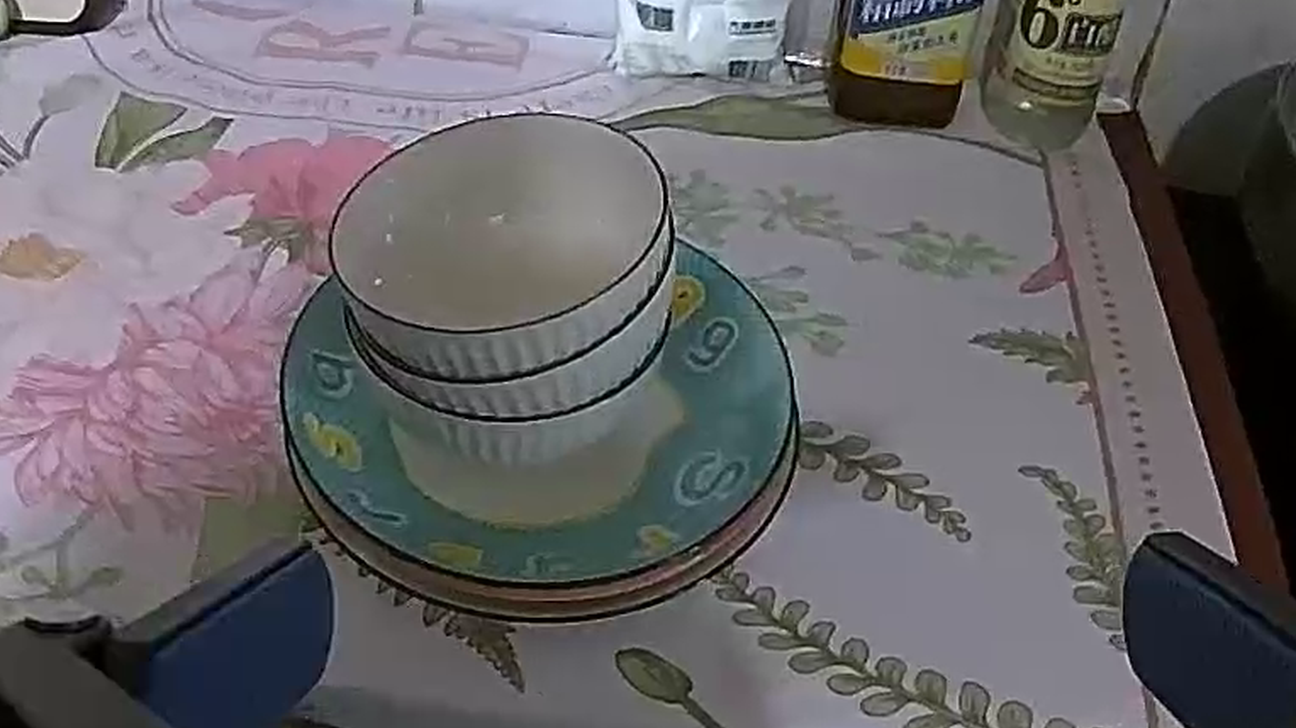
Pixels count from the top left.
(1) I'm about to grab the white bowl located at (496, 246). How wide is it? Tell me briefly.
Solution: Looks like 11.6 cm.
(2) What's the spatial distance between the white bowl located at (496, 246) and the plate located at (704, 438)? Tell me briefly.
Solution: About 12.2 cm apart.
